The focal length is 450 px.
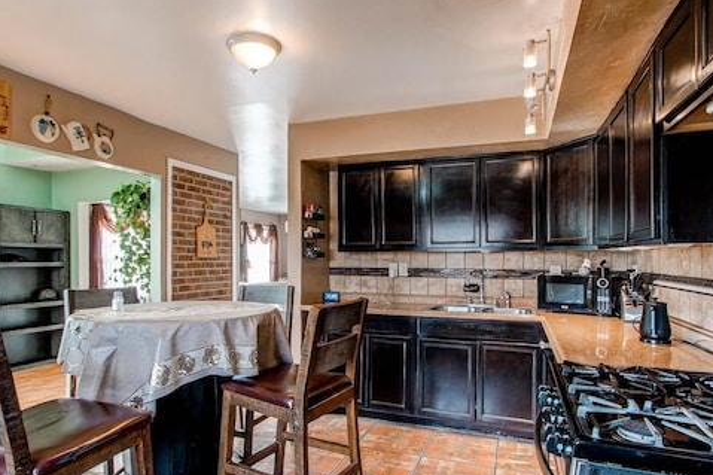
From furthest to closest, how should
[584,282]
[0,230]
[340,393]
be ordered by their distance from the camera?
[0,230] → [584,282] → [340,393]

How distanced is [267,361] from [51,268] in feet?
15.2

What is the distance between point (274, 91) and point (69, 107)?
56.8 inches

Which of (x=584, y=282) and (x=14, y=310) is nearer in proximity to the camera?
(x=584, y=282)

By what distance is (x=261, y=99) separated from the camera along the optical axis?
10.8ft

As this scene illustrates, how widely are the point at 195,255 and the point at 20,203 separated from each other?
2.63 meters

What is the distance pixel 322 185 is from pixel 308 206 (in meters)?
0.34

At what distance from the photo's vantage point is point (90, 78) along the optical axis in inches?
116

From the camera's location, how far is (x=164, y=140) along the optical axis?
4.02 meters

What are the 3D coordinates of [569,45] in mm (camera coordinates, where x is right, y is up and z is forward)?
(833, 746, 1791)

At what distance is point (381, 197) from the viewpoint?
3.73m

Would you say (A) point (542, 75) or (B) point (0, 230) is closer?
(A) point (542, 75)

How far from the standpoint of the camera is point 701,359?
5.52ft

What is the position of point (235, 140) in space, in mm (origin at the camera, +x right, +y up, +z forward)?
(-1203, 957, 4517)

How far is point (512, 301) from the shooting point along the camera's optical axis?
352 centimetres

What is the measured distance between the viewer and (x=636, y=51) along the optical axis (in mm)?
1811

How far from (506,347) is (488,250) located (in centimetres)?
80

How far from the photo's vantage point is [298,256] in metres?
3.68

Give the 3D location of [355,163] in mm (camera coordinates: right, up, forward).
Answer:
(-11, 622, 3816)

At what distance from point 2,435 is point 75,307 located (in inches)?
56.0

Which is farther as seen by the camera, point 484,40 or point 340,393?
point 484,40

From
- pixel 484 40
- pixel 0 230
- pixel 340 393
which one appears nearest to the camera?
pixel 340 393

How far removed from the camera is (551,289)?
3.12 meters
